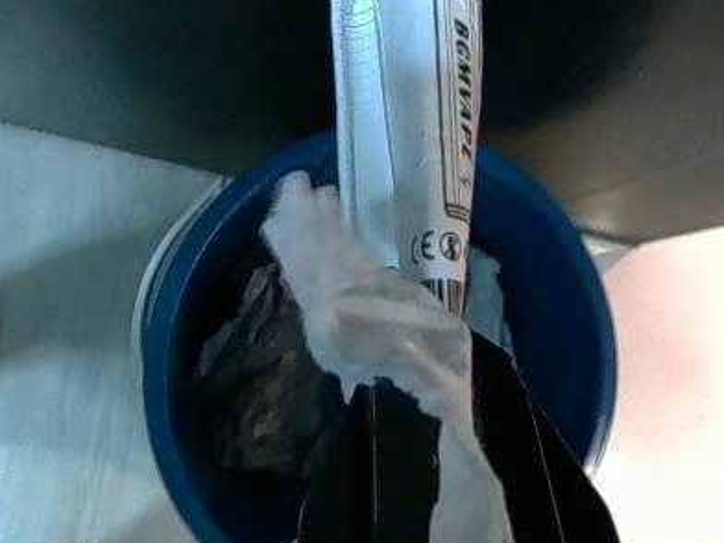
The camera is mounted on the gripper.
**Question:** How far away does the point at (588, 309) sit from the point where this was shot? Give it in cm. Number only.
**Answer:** 47.4

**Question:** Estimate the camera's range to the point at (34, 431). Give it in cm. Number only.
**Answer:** 63.9

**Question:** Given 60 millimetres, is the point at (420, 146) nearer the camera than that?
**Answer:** Nope.

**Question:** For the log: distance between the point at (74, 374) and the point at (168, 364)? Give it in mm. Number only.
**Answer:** 270

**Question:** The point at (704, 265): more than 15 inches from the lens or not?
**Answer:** Yep.

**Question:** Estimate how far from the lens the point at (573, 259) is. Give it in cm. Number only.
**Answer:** 47.1

